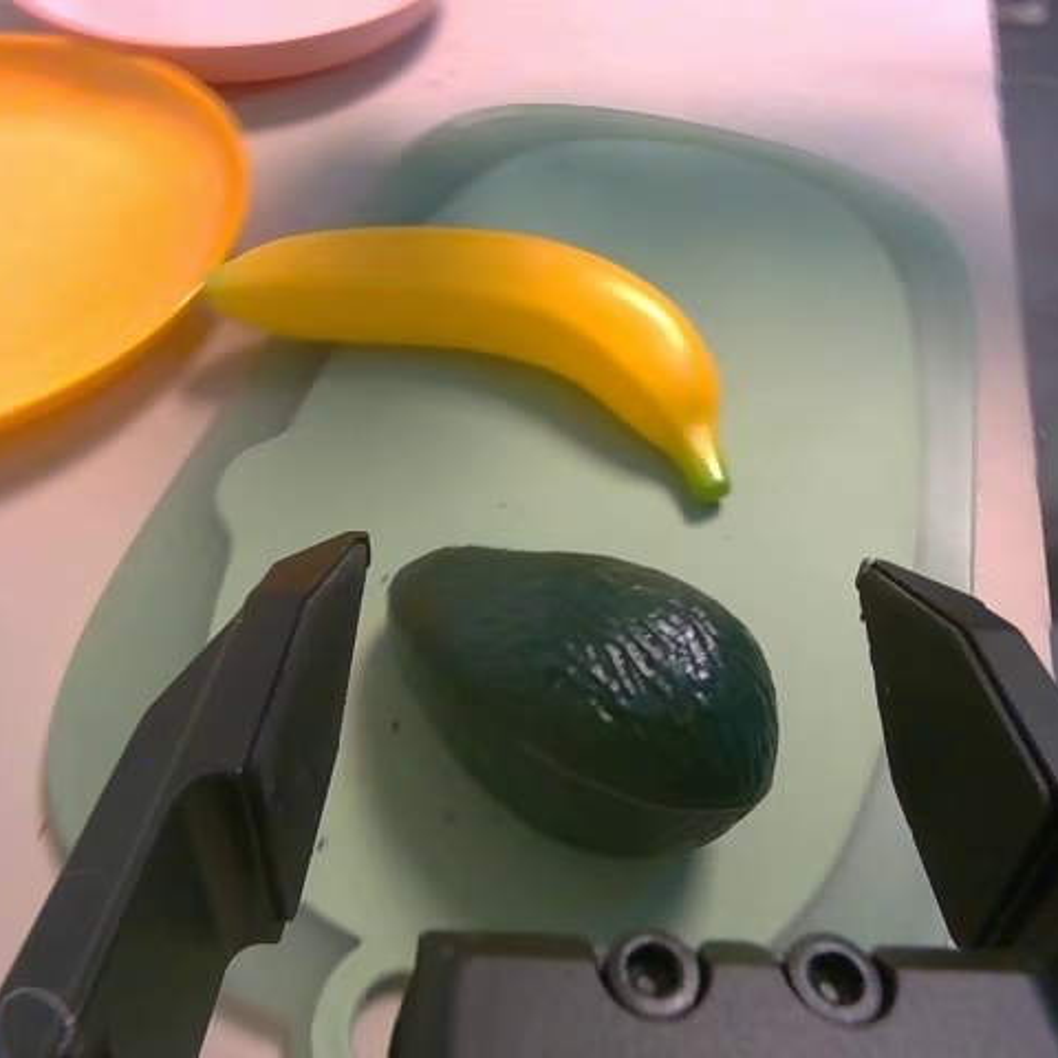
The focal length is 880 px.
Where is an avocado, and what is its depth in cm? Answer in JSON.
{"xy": [587, 693], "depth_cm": 16.3}
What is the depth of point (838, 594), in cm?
23.9
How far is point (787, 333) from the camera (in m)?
0.294
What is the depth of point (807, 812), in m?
0.205
